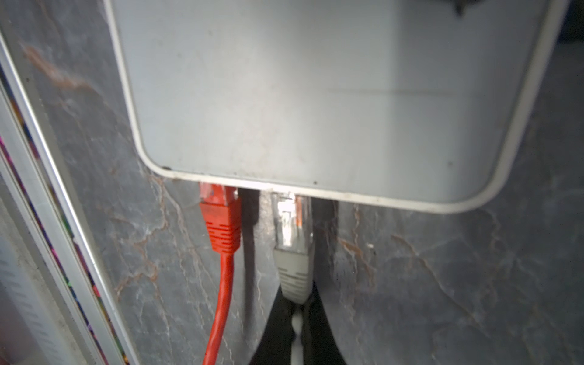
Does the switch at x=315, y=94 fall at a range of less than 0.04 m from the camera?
No.
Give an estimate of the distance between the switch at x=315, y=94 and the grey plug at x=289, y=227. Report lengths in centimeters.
4.0
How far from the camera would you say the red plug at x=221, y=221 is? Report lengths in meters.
0.078
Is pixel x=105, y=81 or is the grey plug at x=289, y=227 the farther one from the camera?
pixel x=105, y=81
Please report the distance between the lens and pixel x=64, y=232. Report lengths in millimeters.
142
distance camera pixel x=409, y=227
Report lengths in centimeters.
7.6
